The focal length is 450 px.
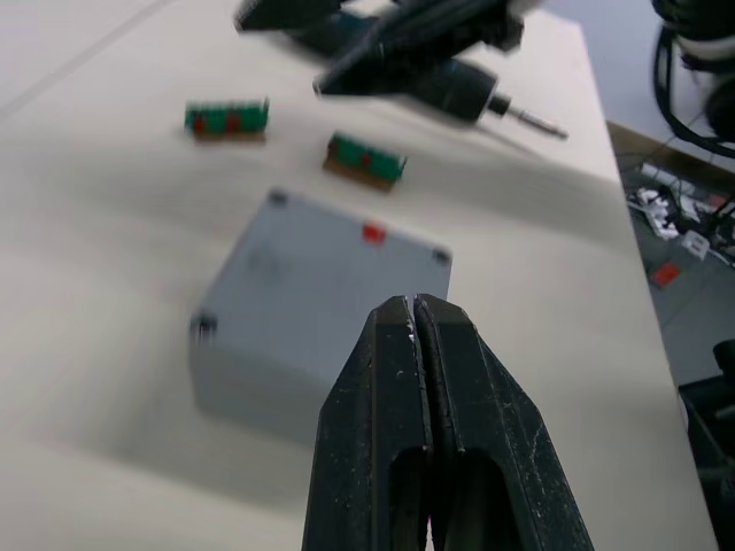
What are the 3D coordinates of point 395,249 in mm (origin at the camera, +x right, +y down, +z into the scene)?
(10, -8, 158)

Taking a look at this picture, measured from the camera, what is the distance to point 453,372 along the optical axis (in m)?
0.064

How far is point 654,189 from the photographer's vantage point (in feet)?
4.407

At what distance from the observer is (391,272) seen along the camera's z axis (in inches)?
5.92

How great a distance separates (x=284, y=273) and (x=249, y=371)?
1.20 inches

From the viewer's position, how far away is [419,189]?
267 millimetres

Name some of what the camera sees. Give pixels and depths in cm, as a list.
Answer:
- electric screwdriver [458, 88]: 31.7 cm

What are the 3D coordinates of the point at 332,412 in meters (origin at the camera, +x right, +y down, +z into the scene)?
(-0.005, 0.019, 0.063)

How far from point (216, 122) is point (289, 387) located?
0.557 feet

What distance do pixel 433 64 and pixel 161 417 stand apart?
0.173 m

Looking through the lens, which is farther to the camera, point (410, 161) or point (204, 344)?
point (410, 161)

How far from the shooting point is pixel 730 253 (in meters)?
1.284

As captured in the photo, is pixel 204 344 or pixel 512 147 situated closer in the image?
pixel 204 344

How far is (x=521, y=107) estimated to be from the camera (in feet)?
1.180

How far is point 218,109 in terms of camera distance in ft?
0.786

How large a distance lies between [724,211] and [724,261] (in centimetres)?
17.5

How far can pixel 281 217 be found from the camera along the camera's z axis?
15.3 cm

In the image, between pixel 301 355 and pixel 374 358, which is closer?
pixel 374 358
